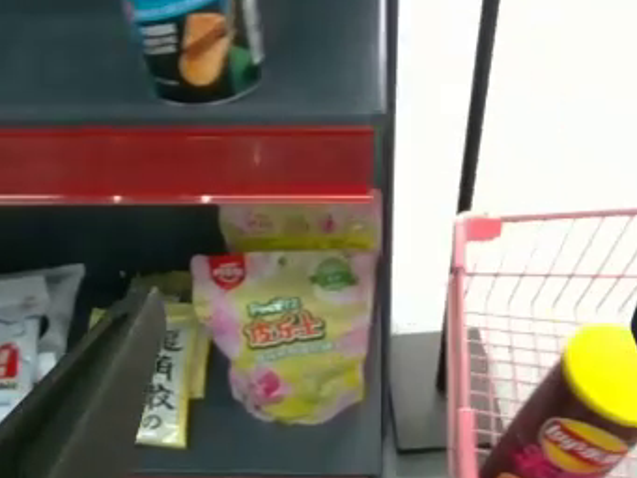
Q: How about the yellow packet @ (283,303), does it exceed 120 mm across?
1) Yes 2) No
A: 1)
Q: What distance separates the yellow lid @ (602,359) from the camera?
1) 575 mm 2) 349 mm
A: 2)
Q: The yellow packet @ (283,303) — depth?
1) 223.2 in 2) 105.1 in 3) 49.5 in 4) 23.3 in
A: 4)
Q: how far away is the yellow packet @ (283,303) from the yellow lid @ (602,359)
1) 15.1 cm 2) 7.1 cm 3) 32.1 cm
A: 3)
